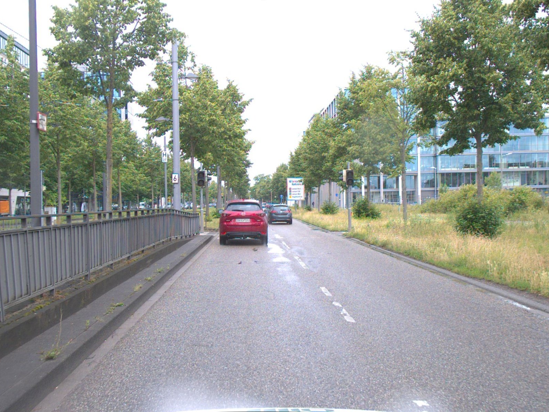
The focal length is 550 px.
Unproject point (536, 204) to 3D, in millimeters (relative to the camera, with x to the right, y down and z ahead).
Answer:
(17719, -97, 37891)

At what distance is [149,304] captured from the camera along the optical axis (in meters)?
8.38

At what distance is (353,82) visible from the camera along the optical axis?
41.2m

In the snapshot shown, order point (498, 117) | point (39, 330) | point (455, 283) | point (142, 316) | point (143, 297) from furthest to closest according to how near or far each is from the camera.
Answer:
point (498, 117)
point (455, 283)
point (143, 297)
point (142, 316)
point (39, 330)

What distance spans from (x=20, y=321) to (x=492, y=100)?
66.5 ft

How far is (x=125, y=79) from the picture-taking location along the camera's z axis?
493 inches

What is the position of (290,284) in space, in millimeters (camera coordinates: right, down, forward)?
(309, 1434, 10705)

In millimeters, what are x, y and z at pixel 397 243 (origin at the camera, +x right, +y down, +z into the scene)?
(4014, 1165, 18174)

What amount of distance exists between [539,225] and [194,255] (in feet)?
52.6

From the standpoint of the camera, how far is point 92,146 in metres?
51.1

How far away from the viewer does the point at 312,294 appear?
9.47 meters

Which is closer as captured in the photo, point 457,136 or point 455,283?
point 455,283

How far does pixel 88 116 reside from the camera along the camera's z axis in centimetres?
4188

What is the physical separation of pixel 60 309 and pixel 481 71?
59.8ft

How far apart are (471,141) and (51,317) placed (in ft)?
63.3

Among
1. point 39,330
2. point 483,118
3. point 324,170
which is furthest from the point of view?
point 324,170

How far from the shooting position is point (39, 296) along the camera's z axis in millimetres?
6417

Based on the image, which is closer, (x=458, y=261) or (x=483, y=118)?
(x=458, y=261)

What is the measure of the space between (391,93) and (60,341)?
30.4m

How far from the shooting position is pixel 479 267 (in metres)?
12.0

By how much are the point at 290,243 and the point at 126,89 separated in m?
10.2

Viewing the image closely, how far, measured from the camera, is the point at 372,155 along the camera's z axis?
38.7 meters

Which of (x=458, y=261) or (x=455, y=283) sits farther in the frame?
(x=458, y=261)
